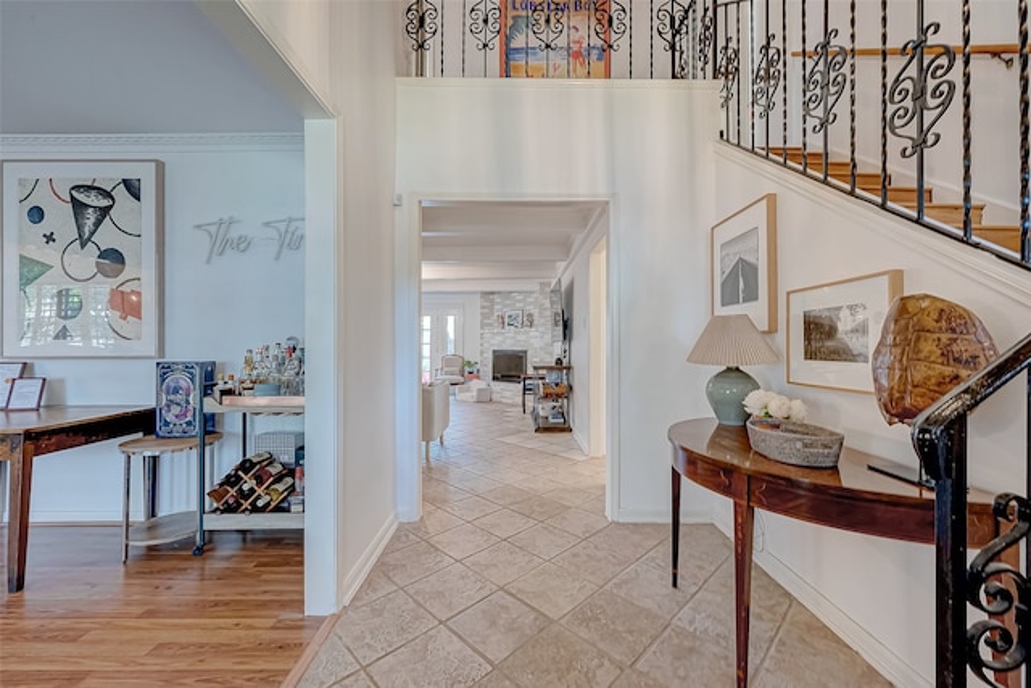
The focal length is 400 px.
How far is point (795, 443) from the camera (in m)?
1.312
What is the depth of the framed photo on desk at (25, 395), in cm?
245.5
